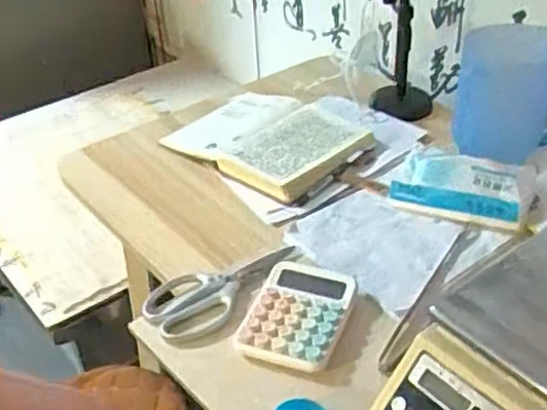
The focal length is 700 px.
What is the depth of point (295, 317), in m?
0.790
